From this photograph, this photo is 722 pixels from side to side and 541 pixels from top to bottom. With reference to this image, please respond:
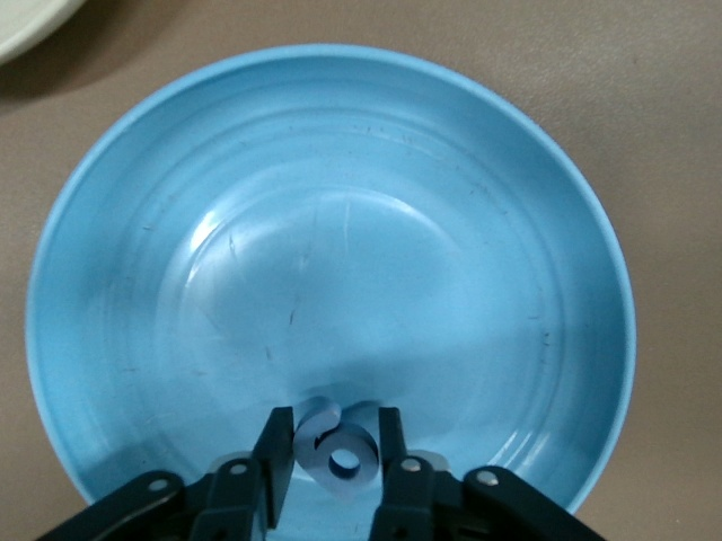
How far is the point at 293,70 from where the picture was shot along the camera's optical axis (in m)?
0.128

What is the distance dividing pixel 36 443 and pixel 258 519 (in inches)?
5.38

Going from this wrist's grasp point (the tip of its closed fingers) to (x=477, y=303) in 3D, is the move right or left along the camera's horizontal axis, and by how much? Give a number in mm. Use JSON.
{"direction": "right", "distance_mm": 52}

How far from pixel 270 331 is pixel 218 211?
4.7 centimetres

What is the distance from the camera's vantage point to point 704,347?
165mm

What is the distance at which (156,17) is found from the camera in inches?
5.84

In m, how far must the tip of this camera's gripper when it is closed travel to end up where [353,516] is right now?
0.040

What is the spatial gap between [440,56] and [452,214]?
5.4cm

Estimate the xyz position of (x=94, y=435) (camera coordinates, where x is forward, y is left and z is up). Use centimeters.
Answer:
(15.6, 9.7, -5.9)

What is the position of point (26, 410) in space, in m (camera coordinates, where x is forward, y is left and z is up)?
(0.177, 0.138, -0.057)

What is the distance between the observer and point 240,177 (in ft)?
0.492

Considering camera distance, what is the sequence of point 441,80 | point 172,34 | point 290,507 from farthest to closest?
point 290,507
point 172,34
point 441,80

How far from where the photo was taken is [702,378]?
0.548 feet

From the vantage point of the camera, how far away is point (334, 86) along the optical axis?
5.24 inches

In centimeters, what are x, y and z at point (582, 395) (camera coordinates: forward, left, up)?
(15.1, -7.6, -4.3)

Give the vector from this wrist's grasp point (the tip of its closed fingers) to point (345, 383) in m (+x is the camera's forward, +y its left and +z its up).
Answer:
(0.001, -0.004, 0.018)

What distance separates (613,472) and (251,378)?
150 mm

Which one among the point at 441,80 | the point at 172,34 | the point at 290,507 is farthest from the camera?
the point at 290,507

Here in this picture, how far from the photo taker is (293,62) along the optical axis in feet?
0.409

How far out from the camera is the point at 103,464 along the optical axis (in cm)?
15.7

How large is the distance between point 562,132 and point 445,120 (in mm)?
47

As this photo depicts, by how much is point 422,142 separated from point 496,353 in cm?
8.0

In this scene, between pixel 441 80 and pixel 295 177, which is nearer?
pixel 441 80

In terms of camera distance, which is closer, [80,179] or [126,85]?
[80,179]

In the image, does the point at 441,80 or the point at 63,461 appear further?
the point at 63,461

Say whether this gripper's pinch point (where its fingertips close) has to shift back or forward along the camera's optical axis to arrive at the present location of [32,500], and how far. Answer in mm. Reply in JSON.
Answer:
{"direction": "forward", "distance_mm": 21}

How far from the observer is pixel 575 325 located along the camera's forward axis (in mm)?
150
